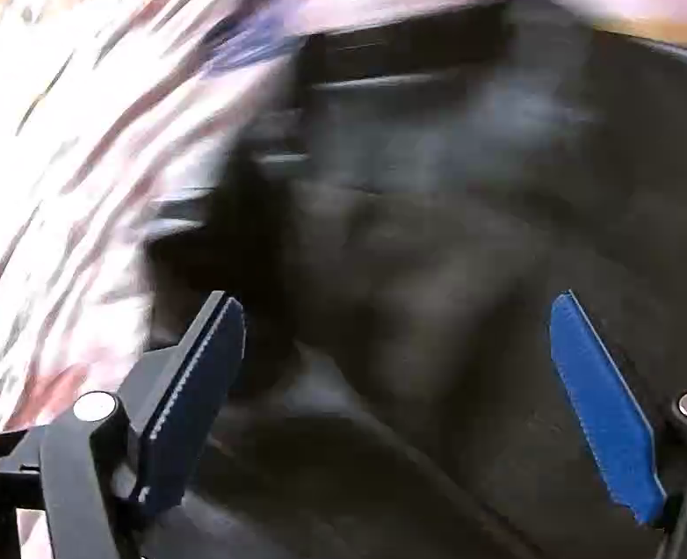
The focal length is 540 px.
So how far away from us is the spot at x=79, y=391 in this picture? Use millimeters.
438
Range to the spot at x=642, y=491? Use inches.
3
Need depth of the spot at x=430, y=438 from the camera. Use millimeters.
268
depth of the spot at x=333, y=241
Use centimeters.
33
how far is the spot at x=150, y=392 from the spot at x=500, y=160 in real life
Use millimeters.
242
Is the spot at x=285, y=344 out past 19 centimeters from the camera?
yes
